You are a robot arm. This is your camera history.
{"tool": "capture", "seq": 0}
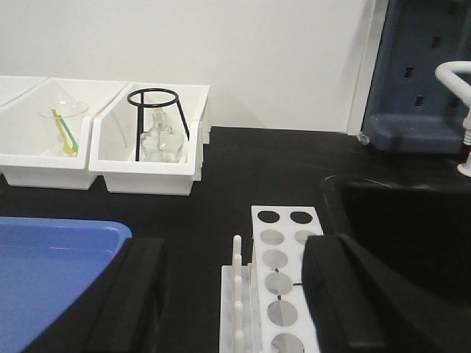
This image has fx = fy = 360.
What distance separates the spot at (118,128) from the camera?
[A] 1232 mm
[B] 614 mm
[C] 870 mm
B
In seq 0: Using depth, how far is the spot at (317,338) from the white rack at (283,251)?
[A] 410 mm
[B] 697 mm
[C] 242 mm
C
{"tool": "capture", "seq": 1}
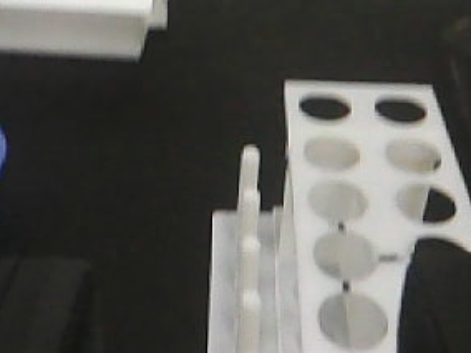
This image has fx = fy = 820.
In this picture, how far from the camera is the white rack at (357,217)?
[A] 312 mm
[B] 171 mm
A
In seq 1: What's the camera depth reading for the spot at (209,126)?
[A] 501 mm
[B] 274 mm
A
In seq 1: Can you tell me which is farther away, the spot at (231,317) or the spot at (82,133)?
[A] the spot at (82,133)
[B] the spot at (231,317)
A
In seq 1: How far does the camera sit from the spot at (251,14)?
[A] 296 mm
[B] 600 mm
B
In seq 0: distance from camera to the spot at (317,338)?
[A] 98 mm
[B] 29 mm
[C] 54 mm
A
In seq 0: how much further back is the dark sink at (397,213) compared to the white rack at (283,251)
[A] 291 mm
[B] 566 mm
A
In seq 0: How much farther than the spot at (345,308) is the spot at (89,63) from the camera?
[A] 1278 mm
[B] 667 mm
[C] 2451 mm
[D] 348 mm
B
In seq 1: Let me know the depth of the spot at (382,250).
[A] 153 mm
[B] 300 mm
B
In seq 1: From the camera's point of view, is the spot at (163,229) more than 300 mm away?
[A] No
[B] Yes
B
